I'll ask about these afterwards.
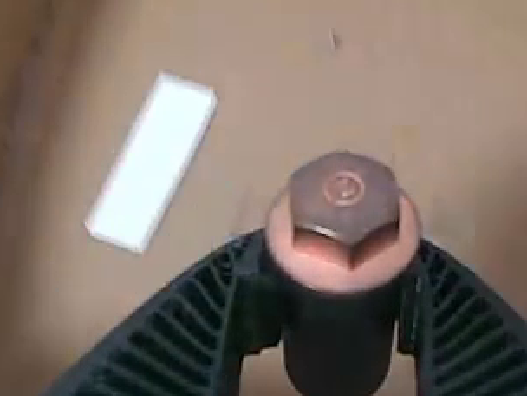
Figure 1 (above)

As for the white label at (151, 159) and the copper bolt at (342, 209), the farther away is the white label.
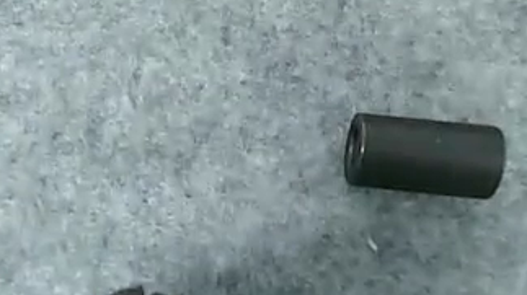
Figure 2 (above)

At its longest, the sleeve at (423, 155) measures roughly 0.036 metres.
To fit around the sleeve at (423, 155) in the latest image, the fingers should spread 0.018 metres.
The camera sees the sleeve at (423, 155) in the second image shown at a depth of 0.172 metres.
